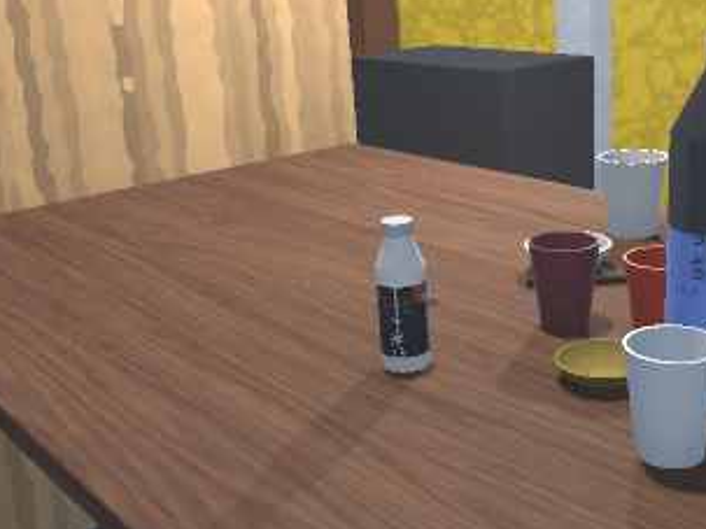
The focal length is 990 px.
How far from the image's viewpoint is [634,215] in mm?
1277

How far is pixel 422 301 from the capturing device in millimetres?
937

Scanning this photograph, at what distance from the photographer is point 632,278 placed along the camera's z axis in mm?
948

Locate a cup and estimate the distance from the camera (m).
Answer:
(565, 278), 0.985 m

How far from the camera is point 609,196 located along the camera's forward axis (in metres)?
1.290

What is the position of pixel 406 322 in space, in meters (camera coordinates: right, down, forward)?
(0.053, 0.055, 0.933)

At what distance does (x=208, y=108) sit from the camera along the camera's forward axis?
6.113 feet

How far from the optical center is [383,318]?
942mm

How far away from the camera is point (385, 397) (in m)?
0.900

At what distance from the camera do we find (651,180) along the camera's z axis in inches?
49.55

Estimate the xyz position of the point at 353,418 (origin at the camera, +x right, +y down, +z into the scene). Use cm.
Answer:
(0.2, 13.4, 86.7)
